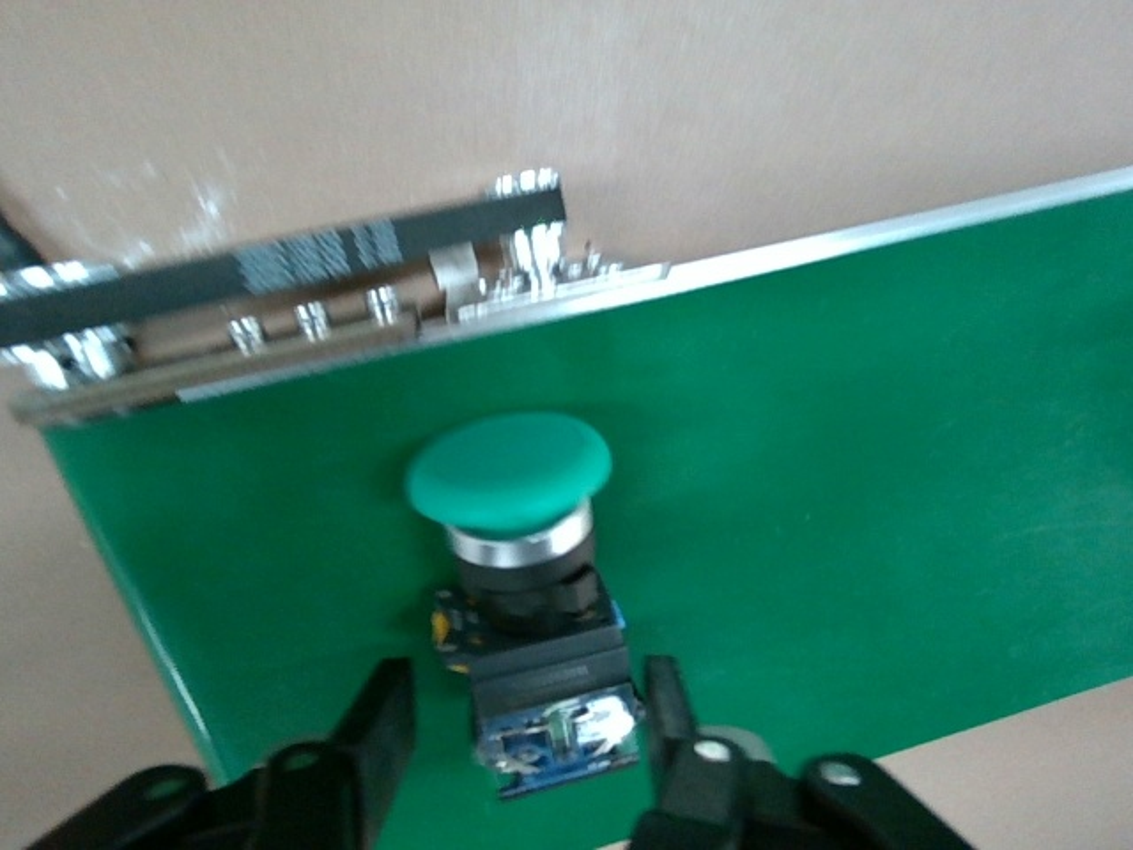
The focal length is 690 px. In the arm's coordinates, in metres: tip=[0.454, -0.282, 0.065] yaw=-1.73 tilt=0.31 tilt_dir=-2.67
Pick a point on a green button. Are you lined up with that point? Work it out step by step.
Green button: at (501, 477)
Where the gripper would land: (528, 692)
Error right in the image ≈ -0.004 m
Error up in the image ≈ 0.058 m
Image right, in the arm's axes = (cos(yaw), sin(yaw)) = (cos(-1.73), sin(-1.73)) = (-0.159, -0.987)
Image up, in the arm's axes = (-sin(yaw), cos(yaw)) = (0.987, -0.159)
Move = error right × image right + error up × image up = -0.004 × (-0.159, -0.987) + 0.058 × (0.987, -0.159) = (0.058, -0.005) m
Target = tip + move = (0.454, -0.282) + (0.058, -0.005) = (0.512, -0.287) m
Length of the move = √(0.058² + (-0.005)²) = 0.058 m
Lined up (within 0.02 m)? 0.058 ≥ 0.02, so no
